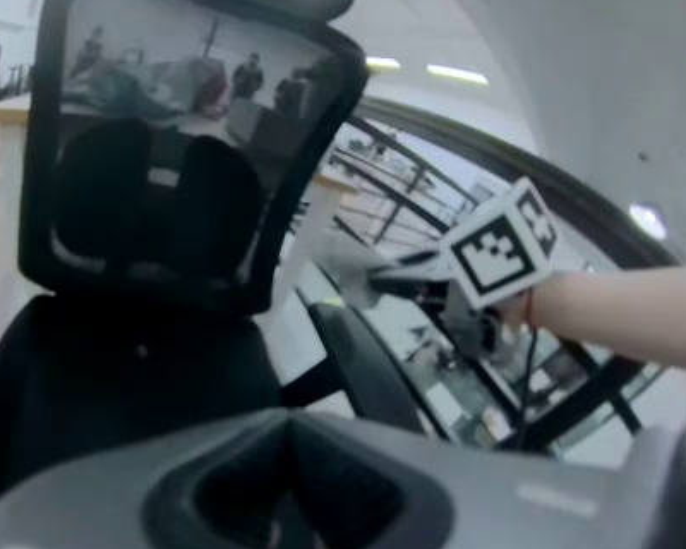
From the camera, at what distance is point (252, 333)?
494 millimetres

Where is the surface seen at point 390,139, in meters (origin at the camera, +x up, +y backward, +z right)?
(0.870, -1.604, 0.328)

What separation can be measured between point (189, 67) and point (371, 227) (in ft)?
7.96

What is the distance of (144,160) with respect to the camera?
0.910ft

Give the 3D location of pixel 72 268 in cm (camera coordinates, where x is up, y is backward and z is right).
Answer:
(1.4, -27.3, -42.5)

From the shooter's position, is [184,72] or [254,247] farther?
[254,247]

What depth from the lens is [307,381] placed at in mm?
393

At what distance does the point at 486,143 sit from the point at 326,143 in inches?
13.95

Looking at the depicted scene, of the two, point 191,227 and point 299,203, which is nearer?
point 191,227

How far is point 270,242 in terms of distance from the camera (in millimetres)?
427

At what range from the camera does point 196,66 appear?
266 millimetres

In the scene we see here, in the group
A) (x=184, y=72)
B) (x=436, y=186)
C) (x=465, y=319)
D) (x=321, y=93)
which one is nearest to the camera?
(x=465, y=319)

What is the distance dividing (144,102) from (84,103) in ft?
0.29

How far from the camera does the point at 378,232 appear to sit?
2554 millimetres

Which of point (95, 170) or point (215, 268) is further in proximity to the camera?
point (215, 268)

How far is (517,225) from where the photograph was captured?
179 mm

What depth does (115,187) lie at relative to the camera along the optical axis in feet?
0.88

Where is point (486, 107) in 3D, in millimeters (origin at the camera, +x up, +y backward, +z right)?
(3000, -4135, 2711)

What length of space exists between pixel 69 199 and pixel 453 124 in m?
0.76

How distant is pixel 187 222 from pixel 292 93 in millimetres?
260

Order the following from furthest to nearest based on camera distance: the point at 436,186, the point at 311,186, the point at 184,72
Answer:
the point at 436,186, the point at 311,186, the point at 184,72

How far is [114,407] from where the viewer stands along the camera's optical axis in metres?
0.24

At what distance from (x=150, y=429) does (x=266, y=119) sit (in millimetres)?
486
